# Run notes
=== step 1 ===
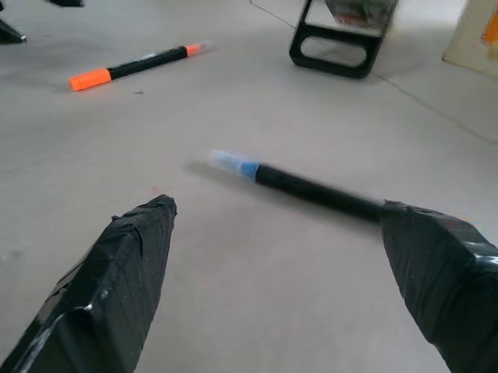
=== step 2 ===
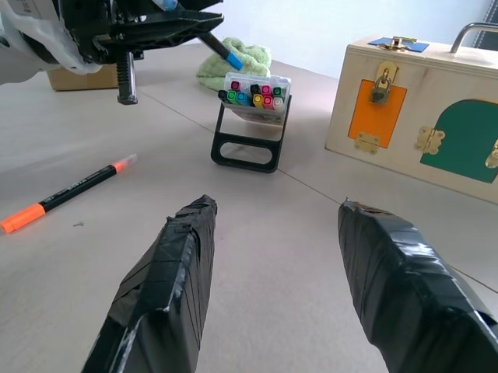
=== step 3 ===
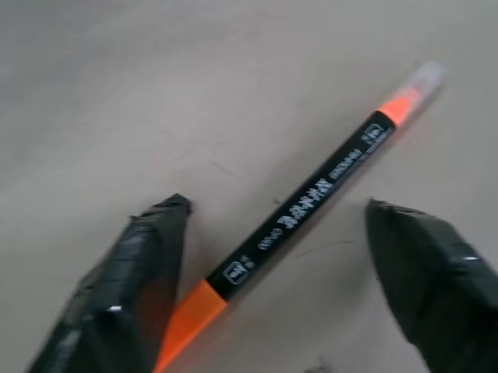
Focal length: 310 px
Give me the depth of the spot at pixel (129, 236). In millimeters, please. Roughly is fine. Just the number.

69

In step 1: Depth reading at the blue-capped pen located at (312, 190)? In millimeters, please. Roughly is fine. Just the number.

174

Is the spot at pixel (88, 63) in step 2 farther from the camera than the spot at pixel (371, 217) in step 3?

Yes

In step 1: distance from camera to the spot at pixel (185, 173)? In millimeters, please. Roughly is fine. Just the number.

191

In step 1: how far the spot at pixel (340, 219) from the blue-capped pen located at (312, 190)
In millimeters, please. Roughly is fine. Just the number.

22

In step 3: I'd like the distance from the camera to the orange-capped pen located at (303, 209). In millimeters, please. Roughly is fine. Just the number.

99

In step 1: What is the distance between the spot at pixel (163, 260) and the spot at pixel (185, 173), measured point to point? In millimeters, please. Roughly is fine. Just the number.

105

